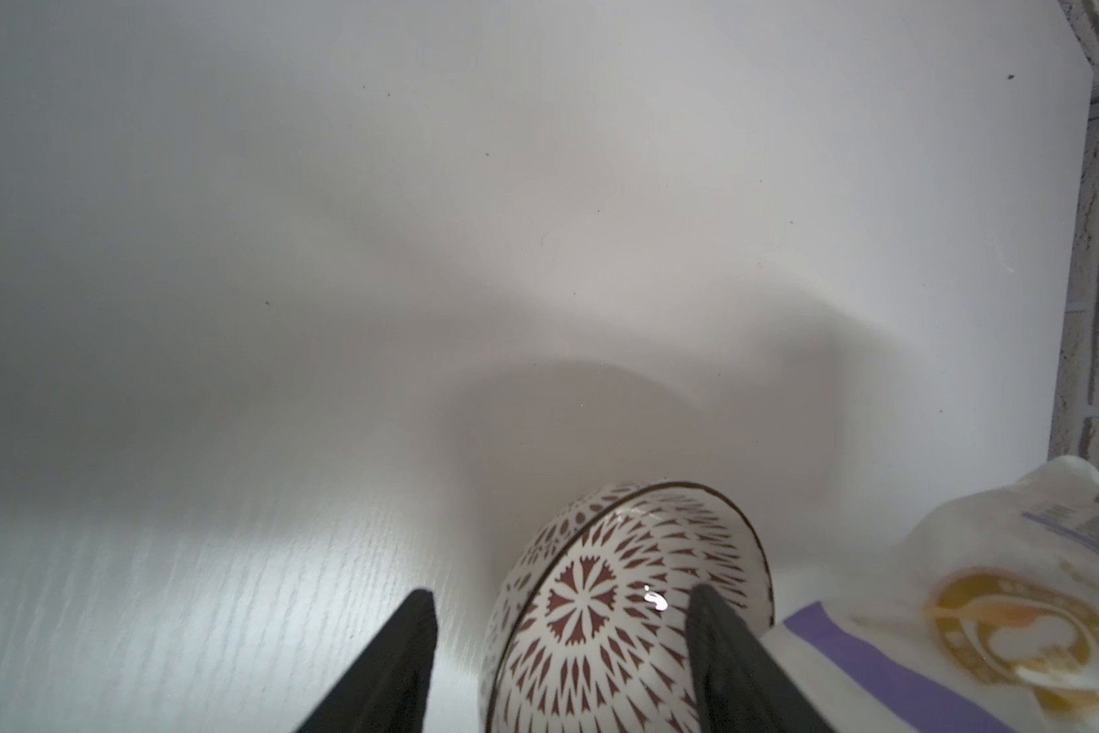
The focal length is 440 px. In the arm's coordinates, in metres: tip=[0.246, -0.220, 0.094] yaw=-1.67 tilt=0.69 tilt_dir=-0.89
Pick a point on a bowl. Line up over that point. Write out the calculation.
Bowl: at (586, 662)
Going straight down, the gripper lands at: (460, 491)
Offset right in the image ≈ 0.041 m
Offset up in the image ≈ -0.060 m
Image right, in the arm's axes = (cos(yaw), sin(yaw)) = (cos(-1.67), sin(-1.67)) = (-0.099, -0.995)
Image up, in the arm's axes = (-sin(yaw), cos(yaw)) = (0.995, -0.099)
Move = offset right × image right + offset up × image up = 0.041 × (-0.099, -0.995) + (-0.060) × (0.995, -0.099) = (-0.064, -0.035) m
New position = tip + move = (0.246, -0.220) + (-0.064, -0.035) = (0.182, -0.255) m
Length of the move = √((-0.064)² + (-0.035)²) = 0.073 m
Lined up before the move (within 0.02 m)? 0.073 ≥ 0.02, so no
